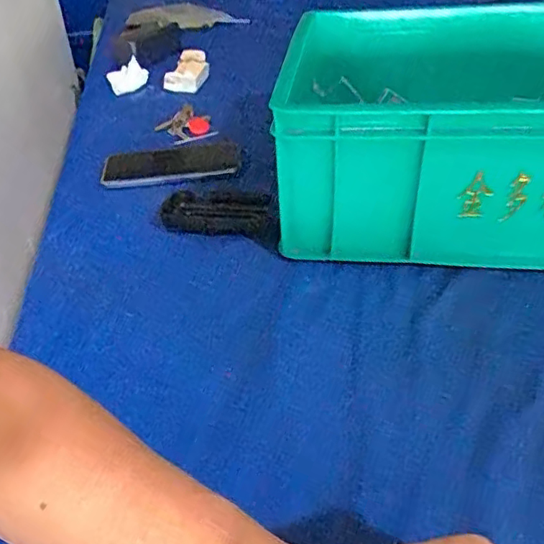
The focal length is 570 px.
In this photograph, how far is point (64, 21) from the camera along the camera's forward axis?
188.6 centimetres

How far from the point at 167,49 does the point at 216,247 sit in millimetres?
603

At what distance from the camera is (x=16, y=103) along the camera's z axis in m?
1.506

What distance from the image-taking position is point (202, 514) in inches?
10.66

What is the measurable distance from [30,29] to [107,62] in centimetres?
85.3

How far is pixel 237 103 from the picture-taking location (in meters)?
1.340

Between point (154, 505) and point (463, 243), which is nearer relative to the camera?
point (154, 505)

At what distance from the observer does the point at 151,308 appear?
24.48 inches

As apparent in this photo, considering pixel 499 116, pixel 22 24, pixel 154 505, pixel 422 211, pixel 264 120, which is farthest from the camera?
pixel 22 24

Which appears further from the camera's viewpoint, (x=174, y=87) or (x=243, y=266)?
(x=174, y=87)

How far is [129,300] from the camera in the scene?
631 mm

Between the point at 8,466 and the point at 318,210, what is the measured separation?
319 millimetres

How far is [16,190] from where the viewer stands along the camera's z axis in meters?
1.412

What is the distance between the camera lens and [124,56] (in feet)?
3.210

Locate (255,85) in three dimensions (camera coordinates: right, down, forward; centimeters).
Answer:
(-3.7, -40.9, 127.0)

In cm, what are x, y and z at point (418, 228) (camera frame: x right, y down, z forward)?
(12.7, -3.8, 50.5)

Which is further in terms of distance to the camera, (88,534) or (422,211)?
(422,211)

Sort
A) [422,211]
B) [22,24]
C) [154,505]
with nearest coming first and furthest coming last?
[154,505]
[422,211]
[22,24]

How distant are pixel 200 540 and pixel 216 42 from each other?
3.885 ft

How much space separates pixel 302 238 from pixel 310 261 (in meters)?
0.024

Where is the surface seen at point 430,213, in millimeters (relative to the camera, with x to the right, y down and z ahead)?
(134, -49, 494)

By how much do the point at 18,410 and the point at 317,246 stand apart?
0.301 m

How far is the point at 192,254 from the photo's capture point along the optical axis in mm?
595
